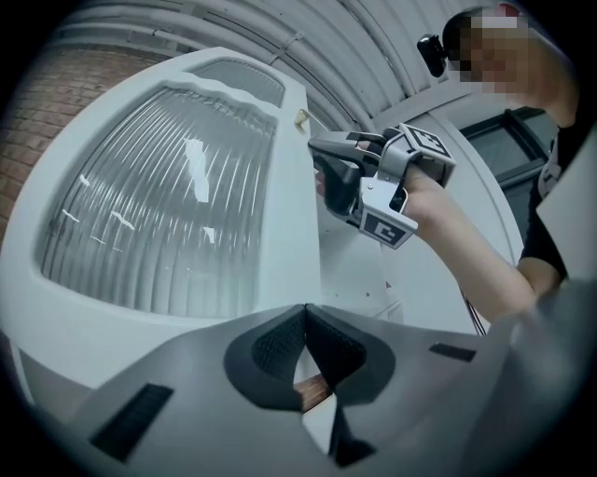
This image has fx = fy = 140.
the spot at (383, 238) z-depth: 14.4 centimeters
the spot at (413, 279) z-depth: 56.8 centimeters
the spot at (323, 238) z-depth: 62.9 centimeters
the spot at (356, 264) z-depth: 49.9 centimeters
the spot at (335, 127) z-depth: 97.2 centimeters
the spot at (362, 254) z-depth: 49.3 centimeters
3D distance between the spot at (356, 264) and the spot at (323, 238): 19.4 centimeters
